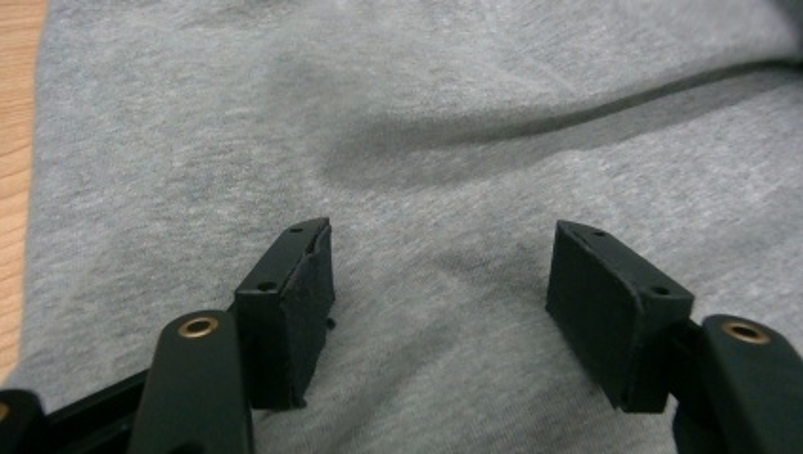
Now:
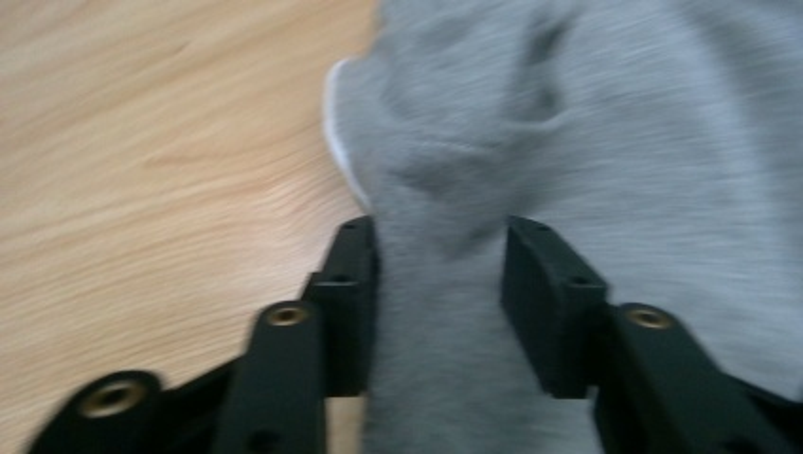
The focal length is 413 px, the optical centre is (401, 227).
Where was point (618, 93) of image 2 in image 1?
out of view
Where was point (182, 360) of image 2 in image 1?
out of view
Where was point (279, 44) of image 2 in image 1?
out of view
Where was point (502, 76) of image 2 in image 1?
out of view
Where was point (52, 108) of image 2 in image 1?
out of view
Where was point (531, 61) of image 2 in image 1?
out of view
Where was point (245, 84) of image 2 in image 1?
out of view
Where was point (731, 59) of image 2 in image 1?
out of view
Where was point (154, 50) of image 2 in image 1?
out of view
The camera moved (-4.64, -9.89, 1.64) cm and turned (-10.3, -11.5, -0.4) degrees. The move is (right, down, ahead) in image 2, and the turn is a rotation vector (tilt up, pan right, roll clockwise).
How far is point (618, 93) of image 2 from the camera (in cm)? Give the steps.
In image 1: out of view, so can't triangulate
Depth ≈ 12.6 cm
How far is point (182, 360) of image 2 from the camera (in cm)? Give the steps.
In image 1: out of view, so can't triangulate
Depth ≈ 13.6 cm
